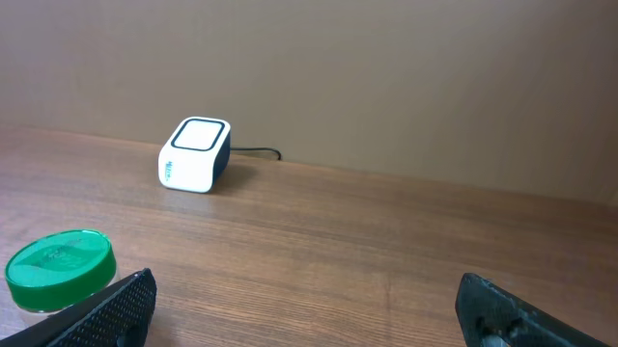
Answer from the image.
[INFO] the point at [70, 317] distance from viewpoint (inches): 2.5
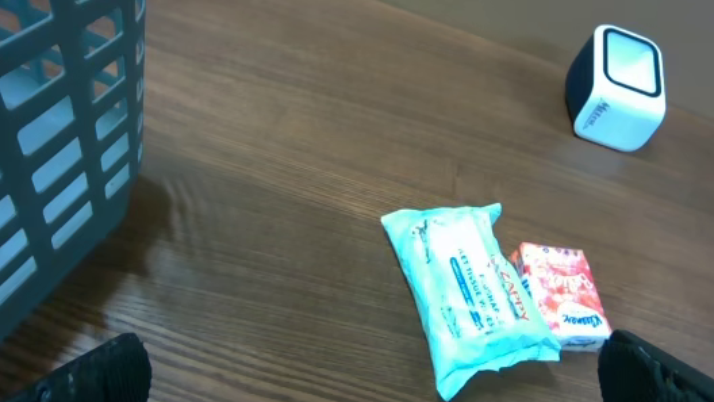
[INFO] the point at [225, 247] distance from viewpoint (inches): 11.5
